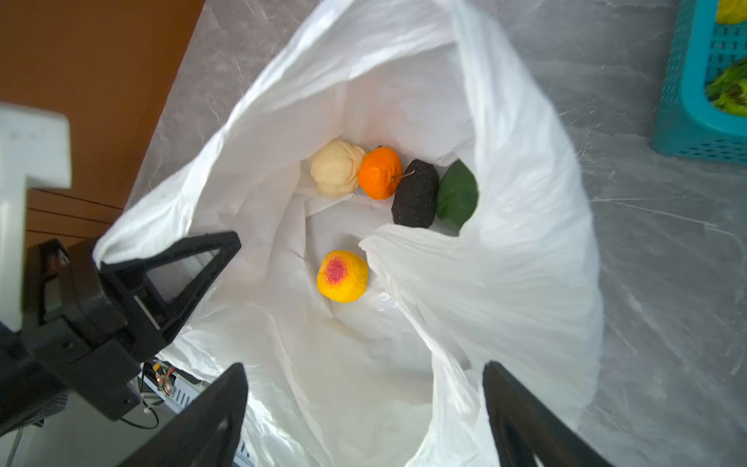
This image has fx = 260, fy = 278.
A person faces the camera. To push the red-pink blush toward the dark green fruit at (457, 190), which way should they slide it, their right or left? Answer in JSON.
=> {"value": "left"}
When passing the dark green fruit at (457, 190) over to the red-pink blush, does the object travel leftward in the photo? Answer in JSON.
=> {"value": "yes"}
